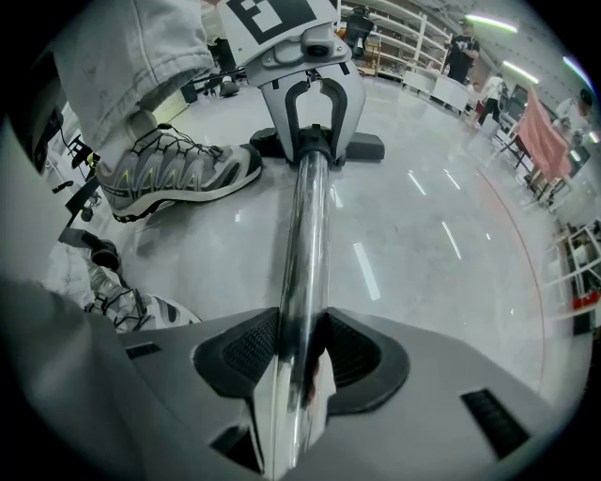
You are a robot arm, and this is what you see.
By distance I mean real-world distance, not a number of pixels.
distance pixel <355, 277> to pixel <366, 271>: 16mm.
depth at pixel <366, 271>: 152mm.
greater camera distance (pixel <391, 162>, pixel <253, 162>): Pixel <391, 162>.
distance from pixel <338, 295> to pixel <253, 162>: 217mm.
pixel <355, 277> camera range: 149mm.
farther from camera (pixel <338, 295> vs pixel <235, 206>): Pixel <235, 206>.
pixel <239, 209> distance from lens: 195mm.
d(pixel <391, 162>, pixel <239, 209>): 291mm.
